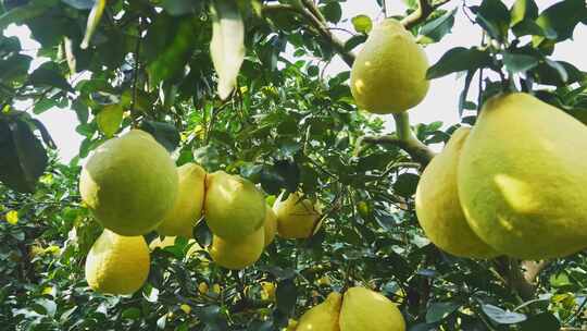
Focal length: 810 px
Prompt: What is the maximum extent of the large yellow pomelo at (447, 204)?
[A] 27 centimetres [B] 17 centimetres [C] 10 centimetres
Response: [B]

Prompt: To pick up the green leaf at (170, 47), how wide is it across?
[A] 3 centimetres [B] 6 centimetres
Response: [B]

Prompt: Give your best guess for how wide the tree branch at (317, 28) is.
[A] 3 centimetres [B] 5 centimetres
Response: [A]

Prompt: Please report the distance between the lens and the tree branch at (317, 28).
[A] 350 centimetres [B] 163 centimetres [C] 76 centimetres [D] 35 centimetres
Response: [B]

Prompt: What distance is there between the green leaf at (170, 47) and the thin twig at (136, 72)?
[A] 68 centimetres [B] 21 centimetres [C] 123 centimetres [D] 38 centimetres
Response: [B]

